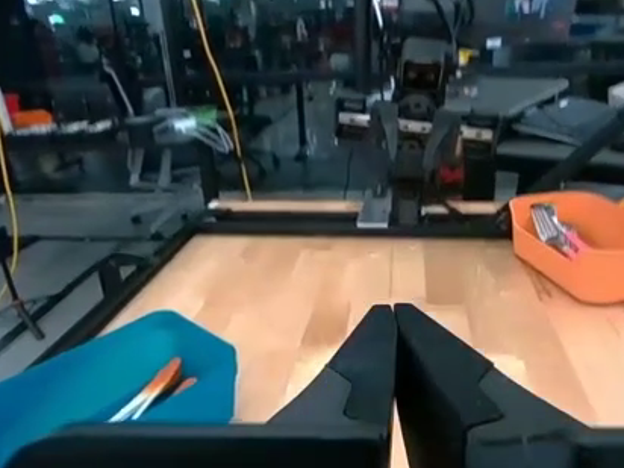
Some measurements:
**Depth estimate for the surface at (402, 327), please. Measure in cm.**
9.0

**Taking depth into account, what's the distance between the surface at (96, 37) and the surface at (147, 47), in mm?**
376

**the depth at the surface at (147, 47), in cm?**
355.6

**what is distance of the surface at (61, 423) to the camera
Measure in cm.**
43.9

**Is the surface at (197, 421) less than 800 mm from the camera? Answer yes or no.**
yes

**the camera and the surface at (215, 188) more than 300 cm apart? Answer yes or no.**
no

